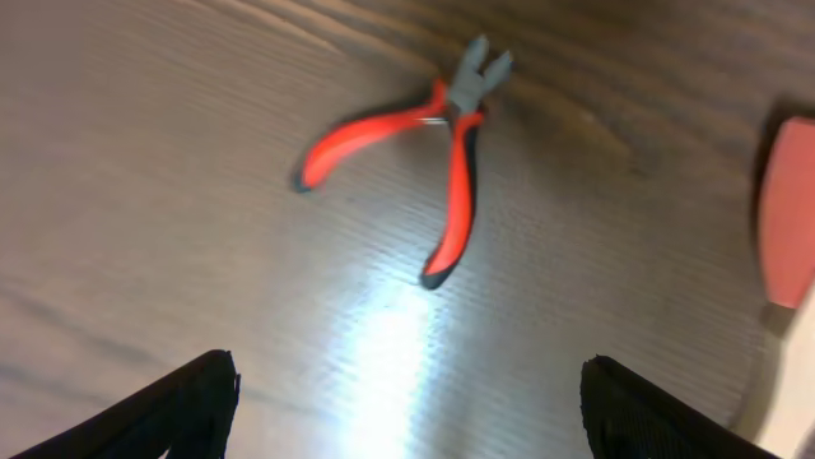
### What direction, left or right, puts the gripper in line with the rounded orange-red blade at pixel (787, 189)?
For the rounded orange-red blade at pixel (787, 189), it's right.

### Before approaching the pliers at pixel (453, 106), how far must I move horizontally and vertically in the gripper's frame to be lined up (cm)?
The in-plane displacement from the gripper axis to the pliers at pixel (453, 106) amounts to 1.9 cm right and 4.2 cm up.

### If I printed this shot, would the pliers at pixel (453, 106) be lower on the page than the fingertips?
No.

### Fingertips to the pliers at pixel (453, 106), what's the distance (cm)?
12.2 cm from the fingertips.

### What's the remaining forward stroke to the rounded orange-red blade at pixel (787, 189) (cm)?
Roughly 8.4 cm.

